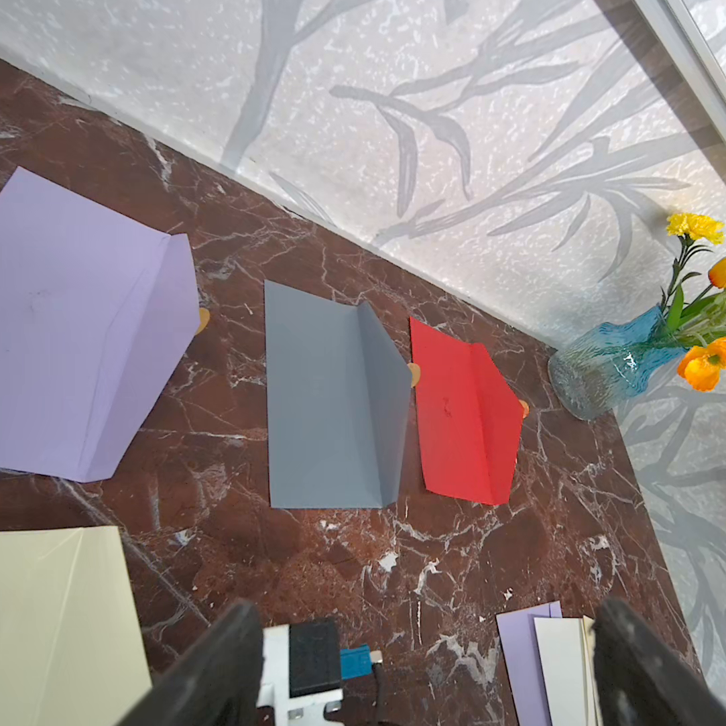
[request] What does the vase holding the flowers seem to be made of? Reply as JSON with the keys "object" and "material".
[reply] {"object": "vase", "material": "glass"}
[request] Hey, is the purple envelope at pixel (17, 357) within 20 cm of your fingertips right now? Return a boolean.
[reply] False
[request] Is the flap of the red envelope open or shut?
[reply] The red envelope's flap is open.
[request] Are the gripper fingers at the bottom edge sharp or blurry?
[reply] Blurry
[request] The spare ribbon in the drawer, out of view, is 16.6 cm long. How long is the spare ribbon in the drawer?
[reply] 16.6 cm
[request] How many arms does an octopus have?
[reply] Eight arms
